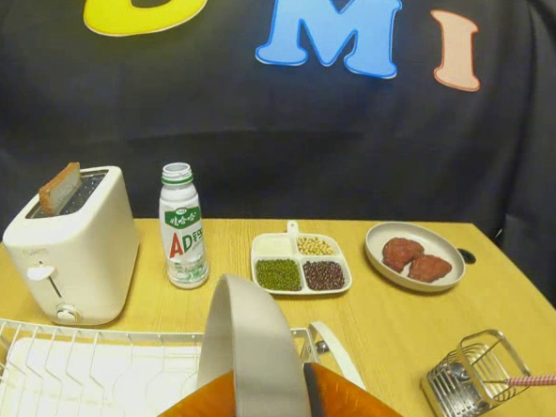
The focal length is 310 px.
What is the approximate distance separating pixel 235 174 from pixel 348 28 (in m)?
0.485

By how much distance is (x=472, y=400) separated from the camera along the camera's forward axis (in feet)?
0.684

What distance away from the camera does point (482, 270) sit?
51.7 centimetres

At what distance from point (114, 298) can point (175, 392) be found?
157 mm

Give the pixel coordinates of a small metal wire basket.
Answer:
(472,378)

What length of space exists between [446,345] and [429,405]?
0.385ft

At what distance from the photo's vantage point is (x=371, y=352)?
1.104ft

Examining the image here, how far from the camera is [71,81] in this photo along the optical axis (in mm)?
484

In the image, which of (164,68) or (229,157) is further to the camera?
(229,157)

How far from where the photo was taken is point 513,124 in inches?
29.88

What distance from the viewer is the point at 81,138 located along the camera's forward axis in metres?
0.547

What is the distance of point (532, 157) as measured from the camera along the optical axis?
0.742 metres

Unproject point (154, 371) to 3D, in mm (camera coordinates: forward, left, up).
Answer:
(275, 140, -201)

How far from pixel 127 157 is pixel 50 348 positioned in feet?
1.518

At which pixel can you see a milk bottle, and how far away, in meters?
(182,226), 0.362 meters

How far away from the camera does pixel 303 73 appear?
619 mm

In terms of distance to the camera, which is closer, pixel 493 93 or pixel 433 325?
pixel 433 325

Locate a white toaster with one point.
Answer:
[75,250]

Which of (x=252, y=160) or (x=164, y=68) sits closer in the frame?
(x=164, y=68)

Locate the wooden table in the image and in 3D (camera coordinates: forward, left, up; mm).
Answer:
(407, 330), at (372, -183, -191)

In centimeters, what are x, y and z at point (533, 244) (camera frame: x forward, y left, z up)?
(73.7, -82.9, -9.7)

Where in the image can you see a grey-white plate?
(258, 367)

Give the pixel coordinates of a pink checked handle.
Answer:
(543, 379)
